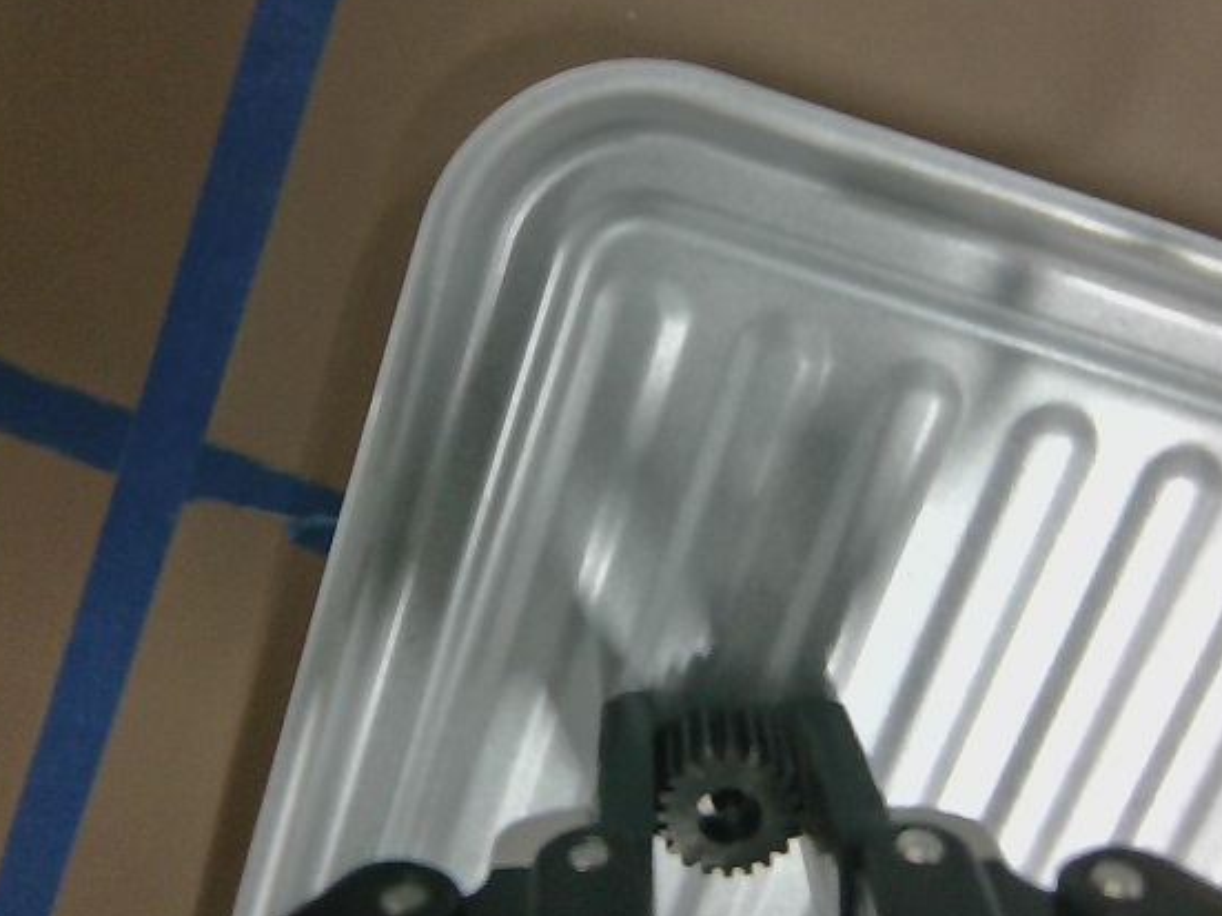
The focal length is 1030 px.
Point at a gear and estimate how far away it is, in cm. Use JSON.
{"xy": [728, 799], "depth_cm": 14.2}
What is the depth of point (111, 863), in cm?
16.1
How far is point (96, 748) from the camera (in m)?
0.156
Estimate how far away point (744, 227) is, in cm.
13.6
